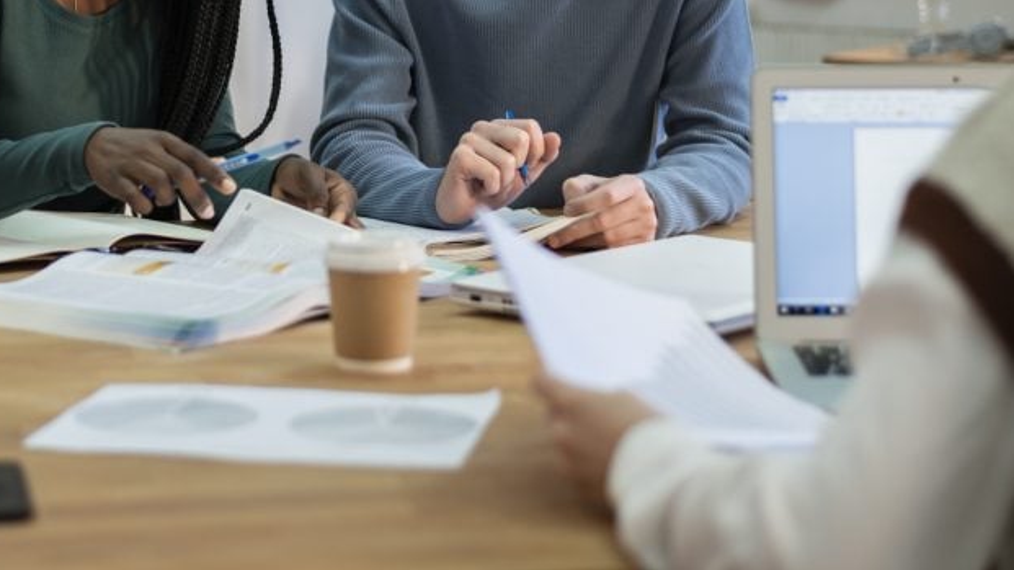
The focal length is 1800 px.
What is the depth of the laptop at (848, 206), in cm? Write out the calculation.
Edge pixels: (1002, 63), (820, 407)
Actual span ≈ 31.1 cm
Span in pixels = √((1002 - 820)² + (407 - 63)²) = 389 px
Distance = focal length · actual span / span in pixels = 1800 · 31.1 / 389 = 143.9 cm
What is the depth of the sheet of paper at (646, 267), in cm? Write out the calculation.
Edge pixels: (450, 284), (755, 310)
Actual span ≈ 29.1 cm
Span in pixels = √((755 - 450)² + (310 - 284)²) = 306 px
Distance = focal length · actual span / span in pixels = 1800 · 29.1 / 306 = 171.2 cm
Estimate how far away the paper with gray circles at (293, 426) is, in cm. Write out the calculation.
Edge pixels: (53, 417), (485, 432)
Actual span ≈ 29.2 cm
Span in pixels = √((485 - 53)² + (432 - 417)²) = 432 px
Distance = focal length · actual span / span in pixels = 1800 · 29.2 / 432 = 121.7 cm
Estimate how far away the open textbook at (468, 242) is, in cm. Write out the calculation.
Edge pixels: (383, 227), (582, 219)
Actual span ≈ 21.6 cm
Span in pixels = √((582 - 383)² + (227 - 219)²) = 199 px
Distance = focal length · actual span / span in pixels = 1800 · 21.6 / 199 = 195.4 cm
